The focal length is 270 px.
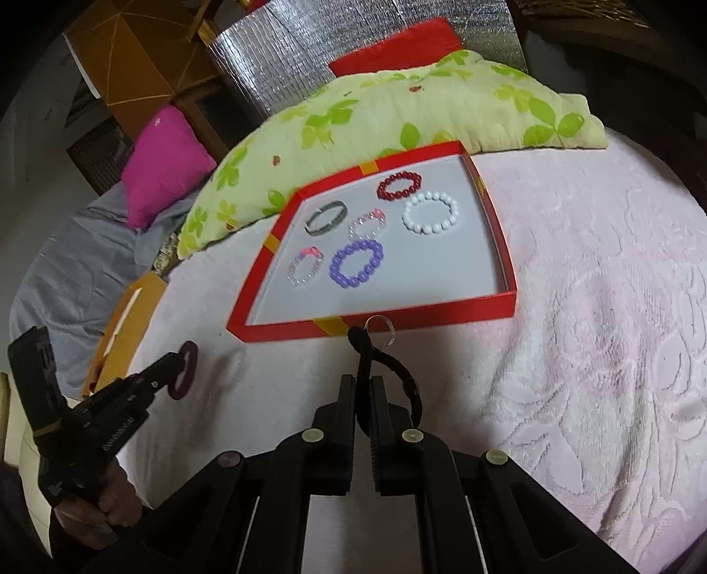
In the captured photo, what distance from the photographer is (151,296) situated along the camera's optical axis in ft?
1.680

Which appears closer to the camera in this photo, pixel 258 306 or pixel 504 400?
pixel 504 400

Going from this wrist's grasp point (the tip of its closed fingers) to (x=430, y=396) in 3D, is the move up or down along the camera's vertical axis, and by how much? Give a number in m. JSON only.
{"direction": "down", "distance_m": 0.020}

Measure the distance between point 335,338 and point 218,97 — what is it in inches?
43.41

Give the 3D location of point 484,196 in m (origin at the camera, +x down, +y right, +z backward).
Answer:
(-0.111, 0.122, -0.225)

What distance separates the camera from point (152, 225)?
0.658 meters

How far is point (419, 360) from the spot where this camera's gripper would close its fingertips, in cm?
7.3

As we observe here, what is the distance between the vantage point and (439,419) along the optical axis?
0.518ft

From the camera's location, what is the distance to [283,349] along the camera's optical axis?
0.253 meters

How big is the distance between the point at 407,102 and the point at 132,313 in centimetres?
67.4

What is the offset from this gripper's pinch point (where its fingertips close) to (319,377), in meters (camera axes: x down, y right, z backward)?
(0.018, -0.033, -0.088)

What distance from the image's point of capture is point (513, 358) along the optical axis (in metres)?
0.159

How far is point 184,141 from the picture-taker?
605 millimetres

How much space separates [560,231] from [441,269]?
0.130m

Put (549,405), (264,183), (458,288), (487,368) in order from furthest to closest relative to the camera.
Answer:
(264,183)
(458,288)
(487,368)
(549,405)

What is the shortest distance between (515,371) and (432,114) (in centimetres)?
33.9

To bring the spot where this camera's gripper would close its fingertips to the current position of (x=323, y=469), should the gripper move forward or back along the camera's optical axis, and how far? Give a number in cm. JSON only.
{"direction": "back", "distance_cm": 6.3}

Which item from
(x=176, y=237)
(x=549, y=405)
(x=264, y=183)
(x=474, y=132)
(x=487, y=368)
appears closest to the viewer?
(x=549, y=405)

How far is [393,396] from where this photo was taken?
0.587 ft

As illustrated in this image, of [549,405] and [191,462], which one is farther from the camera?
[191,462]

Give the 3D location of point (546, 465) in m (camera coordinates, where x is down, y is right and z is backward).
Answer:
(0.090, 0.110, -0.112)

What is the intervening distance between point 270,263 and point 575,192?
386mm

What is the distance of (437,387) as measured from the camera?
172 millimetres

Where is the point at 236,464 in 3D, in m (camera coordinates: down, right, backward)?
(0.042, -0.033, -0.060)

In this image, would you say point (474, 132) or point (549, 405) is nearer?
point (549, 405)

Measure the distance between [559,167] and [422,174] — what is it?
0.632 feet

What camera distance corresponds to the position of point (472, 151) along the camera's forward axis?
12.36 inches
